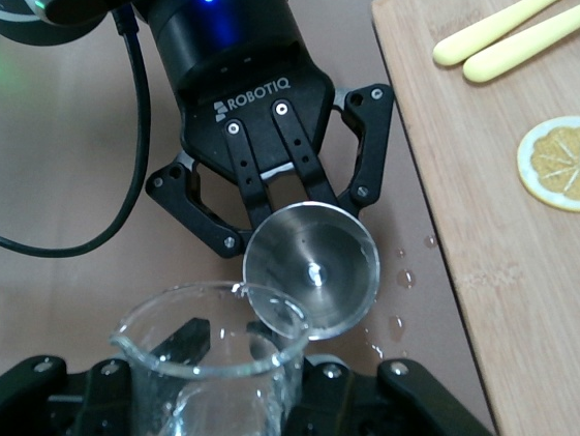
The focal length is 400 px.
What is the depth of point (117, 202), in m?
0.397
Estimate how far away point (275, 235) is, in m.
0.176
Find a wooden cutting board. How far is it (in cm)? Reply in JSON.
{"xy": [514, 250], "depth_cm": 22.7}
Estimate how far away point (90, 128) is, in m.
0.458
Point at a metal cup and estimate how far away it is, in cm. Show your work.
Pixel: (311, 252)
Edge pixels: (266, 219), (368, 309)
Span in pixels = sqrt((368 - 266)^2 + (309 - 219)^2) = 136 px
Actual span ≈ 5.6 cm
Distance = focal length * actual span / span in pixels = 400 * 5.6 / 136 = 16.5 cm
